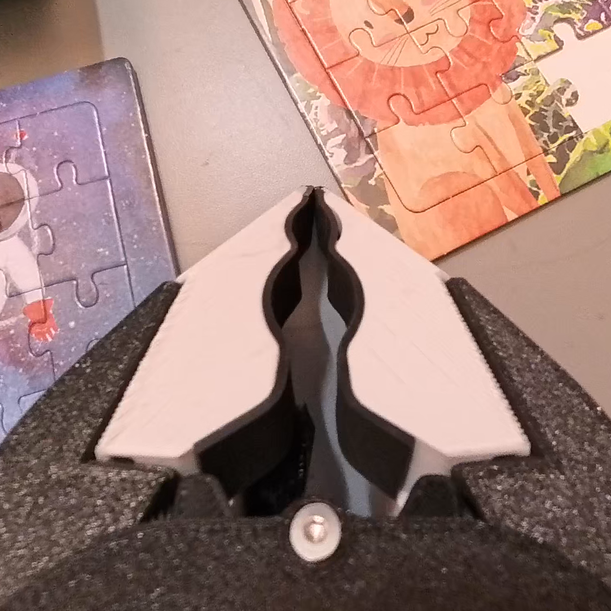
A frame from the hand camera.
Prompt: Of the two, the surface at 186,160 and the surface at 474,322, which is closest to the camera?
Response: The surface at 474,322.

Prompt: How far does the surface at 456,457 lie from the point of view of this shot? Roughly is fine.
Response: 3 inches.

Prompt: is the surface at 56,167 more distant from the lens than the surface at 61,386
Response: Yep.

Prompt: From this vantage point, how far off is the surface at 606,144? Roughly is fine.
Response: 6 inches.

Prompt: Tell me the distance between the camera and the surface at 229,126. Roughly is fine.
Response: 6 inches.

